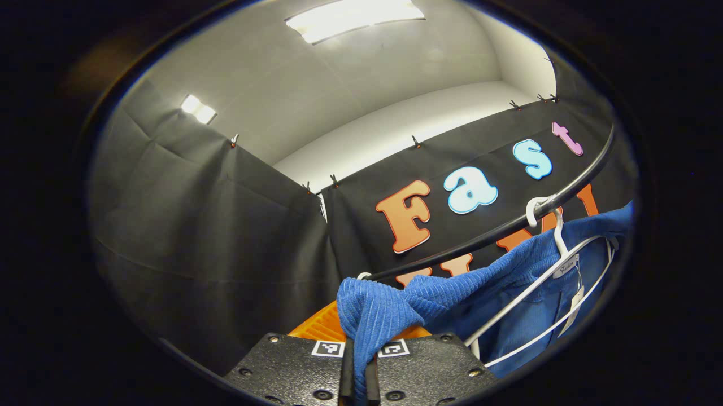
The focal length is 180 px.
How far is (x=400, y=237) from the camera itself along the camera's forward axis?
0.751 metres

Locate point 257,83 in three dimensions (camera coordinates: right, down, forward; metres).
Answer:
(-0.941, -1.255, 1.065)

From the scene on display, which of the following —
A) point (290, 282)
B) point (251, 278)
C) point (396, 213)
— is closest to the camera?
point (251, 278)

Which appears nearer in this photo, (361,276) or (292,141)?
(361,276)

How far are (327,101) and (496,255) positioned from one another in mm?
2033

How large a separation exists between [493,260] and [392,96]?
2.153 meters

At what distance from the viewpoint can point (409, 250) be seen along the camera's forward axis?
0.711 metres

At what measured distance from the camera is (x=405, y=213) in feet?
2.590

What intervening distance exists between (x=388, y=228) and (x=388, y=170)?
363 millimetres

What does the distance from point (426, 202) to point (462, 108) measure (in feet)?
4.171

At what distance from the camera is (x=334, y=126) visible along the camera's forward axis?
2007 mm

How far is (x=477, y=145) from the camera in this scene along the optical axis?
0.722m

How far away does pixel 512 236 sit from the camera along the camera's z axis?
1.634 feet

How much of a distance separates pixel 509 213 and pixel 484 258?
228mm

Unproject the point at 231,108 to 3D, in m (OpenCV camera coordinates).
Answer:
(-1.254, -1.070, 1.166)

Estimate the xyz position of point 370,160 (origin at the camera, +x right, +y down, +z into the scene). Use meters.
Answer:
(0.061, -0.317, 1.101)

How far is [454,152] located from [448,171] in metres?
0.131

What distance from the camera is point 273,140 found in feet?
6.017

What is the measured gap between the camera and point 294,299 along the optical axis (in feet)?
1.802

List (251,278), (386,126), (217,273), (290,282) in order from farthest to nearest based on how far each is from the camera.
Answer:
(386,126), (290,282), (251,278), (217,273)

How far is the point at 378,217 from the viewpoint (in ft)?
2.816

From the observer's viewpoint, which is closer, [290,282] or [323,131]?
[290,282]
